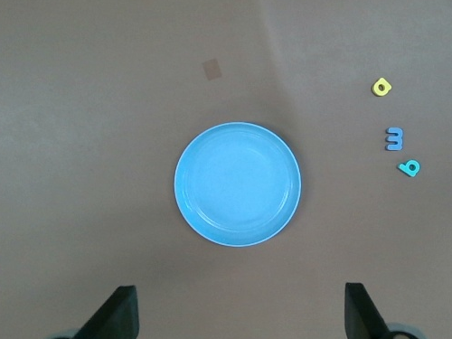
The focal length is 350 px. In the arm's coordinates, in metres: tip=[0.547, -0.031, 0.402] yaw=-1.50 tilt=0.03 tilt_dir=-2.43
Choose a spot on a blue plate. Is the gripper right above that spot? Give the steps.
Blue plate: pixel (237, 184)
Going straight down, the gripper lands at: (254, 168)
Offset right in the image ≈ -0.028 m
Offset up in the image ≈ -0.025 m
Image right, in the arm's axes = (cos(yaw), sin(yaw)) = (cos(-1.50), sin(-1.50)) = (0.071, -0.997)
Image up, in the arm's axes = (-sin(yaw), cos(yaw)) = (0.997, 0.071)
Move = offset right · image right + offset up · image up = -0.028 · (0.071, -0.997) + (-0.025) · (0.997, 0.071) = (-0.027, 0.026) m
New position = tip + move = (0.547, -0.031) + (-0.027, 0.026) = (0.520, -0.005) m
Length of the move = √((-0.027)² + 0.026²) = 0.037 m
Lined up (within 0.02 m)? 0.037 ≥ 0.02, so no
